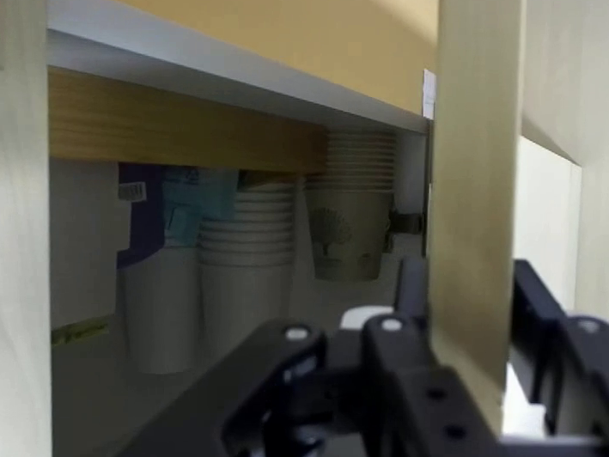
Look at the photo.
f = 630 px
**Determine whether point x=551, y=184 is positioned farther from the camera than point x=606, y=307. Answer yes or no.**
No

**Determine whether point x=572, y=323 is positioned farther from the camera than point x=576, y=171. Answer yes or no.**
No

**Determine whether point x=352, y=251 is positioned farther from the camera than point x=6, y=43. Answer yes or no.**
Yes

**What's the depth to point x=441, y=313? Report lengths in centimeters.**
15.0 centimeters

